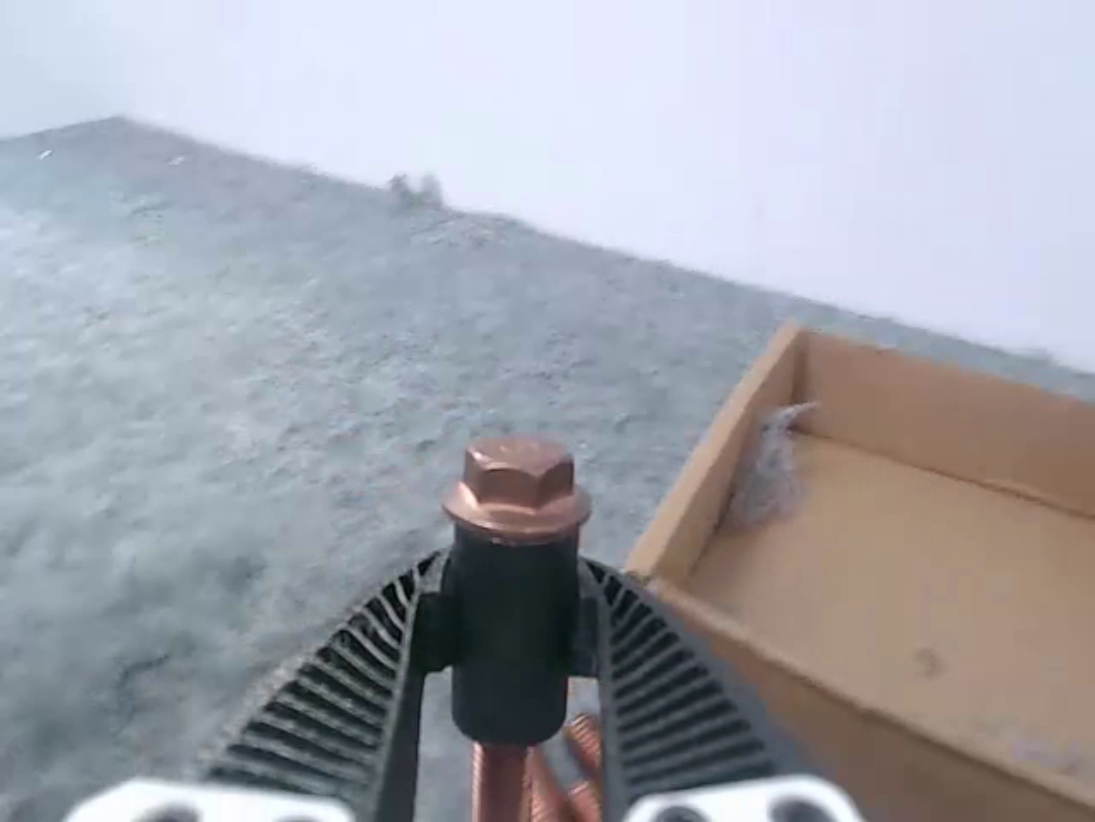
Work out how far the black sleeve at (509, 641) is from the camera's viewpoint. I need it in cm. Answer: Approximately 11.6 centimeters
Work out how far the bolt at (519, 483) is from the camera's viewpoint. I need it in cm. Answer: Approximately 11.0 centimeters
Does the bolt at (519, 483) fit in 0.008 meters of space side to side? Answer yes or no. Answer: No
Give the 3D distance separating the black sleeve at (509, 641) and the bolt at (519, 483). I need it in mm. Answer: Approximately 25 millimeters
